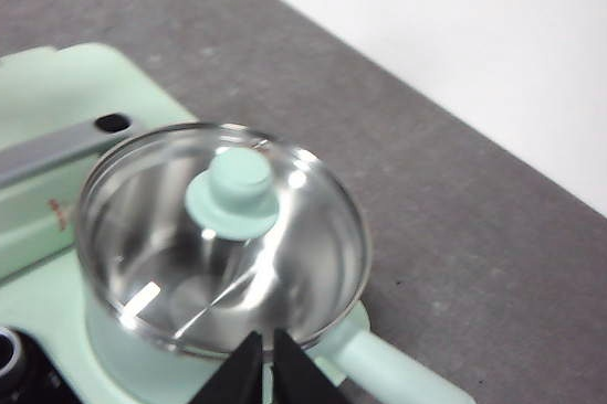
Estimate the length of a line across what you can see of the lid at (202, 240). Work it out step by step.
Actual size ≈ 15.4 cm
Opposite edges: (76, 240), (368, 240)
Apparent size = 368 - 76 = 292 px
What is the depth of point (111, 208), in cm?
28.1
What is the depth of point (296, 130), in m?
0.563
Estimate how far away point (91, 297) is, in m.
0.241
